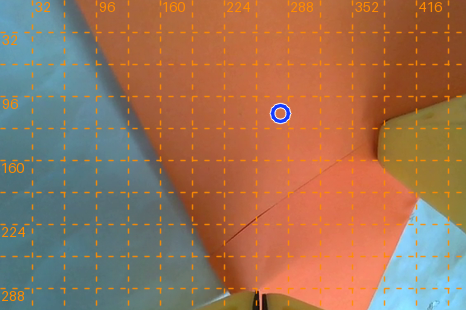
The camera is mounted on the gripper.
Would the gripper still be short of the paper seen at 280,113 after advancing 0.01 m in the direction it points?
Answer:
Yes.
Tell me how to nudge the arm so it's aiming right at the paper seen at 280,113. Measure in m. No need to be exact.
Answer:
Right: 0.01 m; up: 0.05 m.
